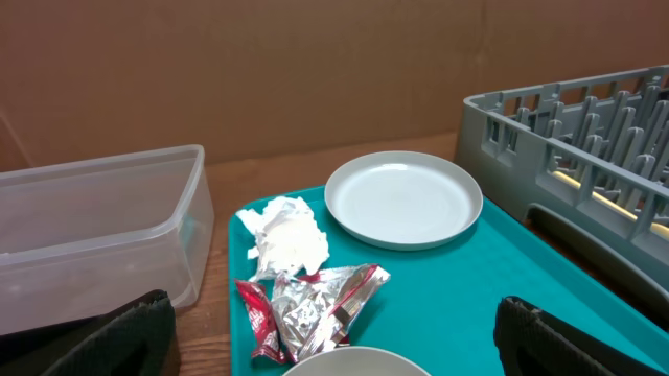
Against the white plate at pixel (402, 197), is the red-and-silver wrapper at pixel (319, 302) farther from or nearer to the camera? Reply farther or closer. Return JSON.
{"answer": "closer"}
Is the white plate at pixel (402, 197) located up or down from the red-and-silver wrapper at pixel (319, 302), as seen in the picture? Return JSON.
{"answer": "up"}
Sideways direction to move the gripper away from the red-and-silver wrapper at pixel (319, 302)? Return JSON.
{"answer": "right"}
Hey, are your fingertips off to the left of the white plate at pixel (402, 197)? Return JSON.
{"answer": true}
